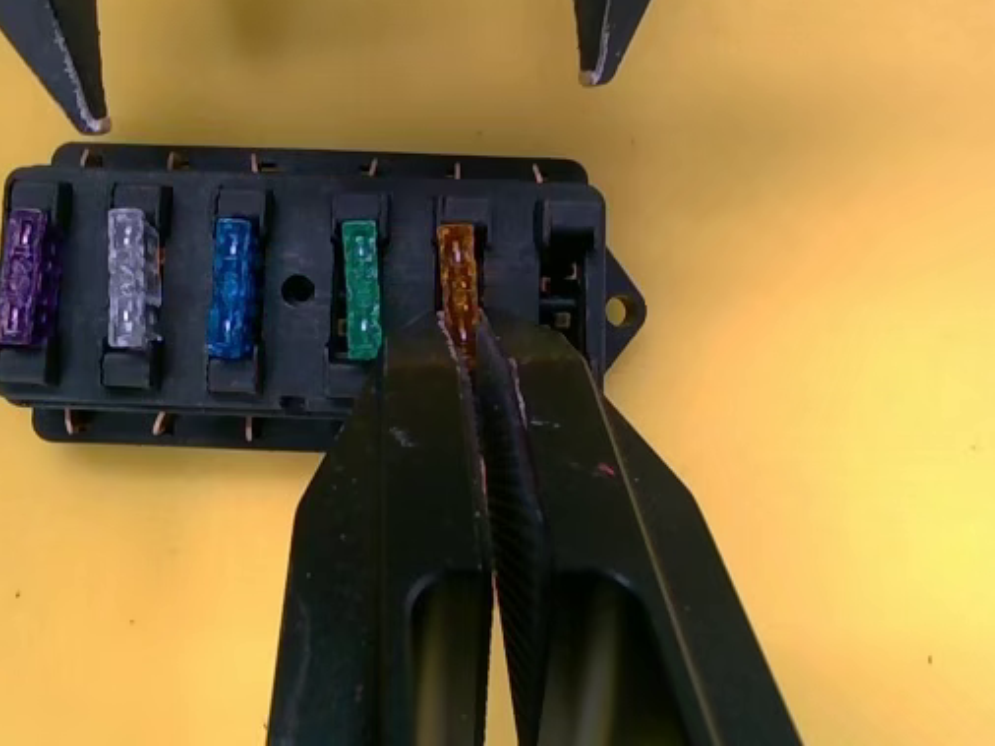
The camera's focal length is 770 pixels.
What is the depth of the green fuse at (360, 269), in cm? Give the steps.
Physical span ≈ 1.9 cm
Opposite edges: (358, 220), (365, 358)
Span in the image = √((365 − 358)² + (358 − 220)²) = 138 px
Distance = focal length × physical span / span in the image = 770 × 1.9 / 138 = 10.6 cm
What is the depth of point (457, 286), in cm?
10.5
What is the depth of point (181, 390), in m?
0.109
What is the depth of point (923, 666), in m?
0.127
